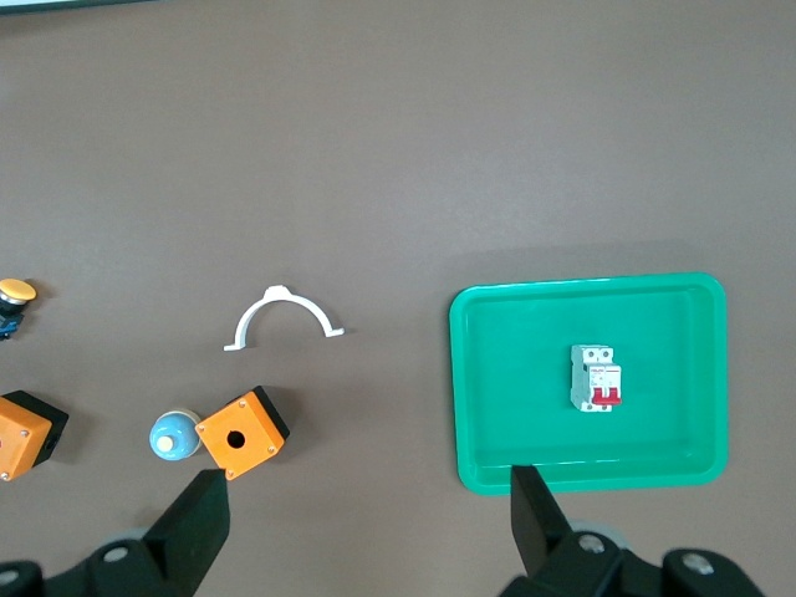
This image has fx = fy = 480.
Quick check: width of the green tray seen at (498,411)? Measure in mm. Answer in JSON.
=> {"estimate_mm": 336}
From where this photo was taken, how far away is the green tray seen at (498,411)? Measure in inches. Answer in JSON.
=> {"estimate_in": 24.4}
